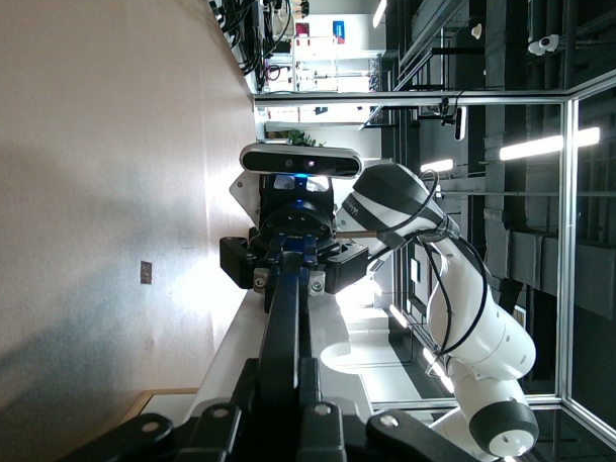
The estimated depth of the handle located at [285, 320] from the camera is 17.0 centimeters.
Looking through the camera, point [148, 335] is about 41.1 centimeters away.
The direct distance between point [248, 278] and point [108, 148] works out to 17.7 centimeters.
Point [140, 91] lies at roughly 41.3 centimeters from the camera.
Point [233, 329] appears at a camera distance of 24.2 centimeters.
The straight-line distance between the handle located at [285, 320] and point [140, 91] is 35.0 centimeters.
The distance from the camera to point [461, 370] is 63.1 centimeters.
